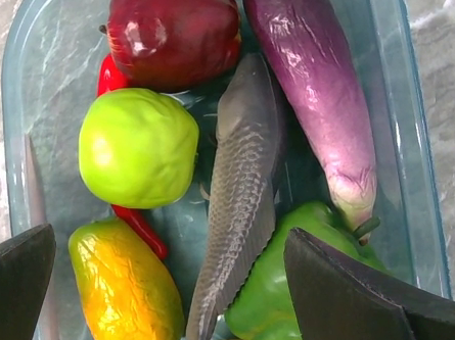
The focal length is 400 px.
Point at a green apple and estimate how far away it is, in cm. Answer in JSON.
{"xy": [139, 134], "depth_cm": 22.8}
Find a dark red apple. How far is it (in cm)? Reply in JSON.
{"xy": [174, 35], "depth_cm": 23.3}
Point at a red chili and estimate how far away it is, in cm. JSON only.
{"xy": [133, 217], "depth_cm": 30.5}
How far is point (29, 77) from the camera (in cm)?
37.9
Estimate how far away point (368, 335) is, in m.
0.08
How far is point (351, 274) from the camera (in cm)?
9.6
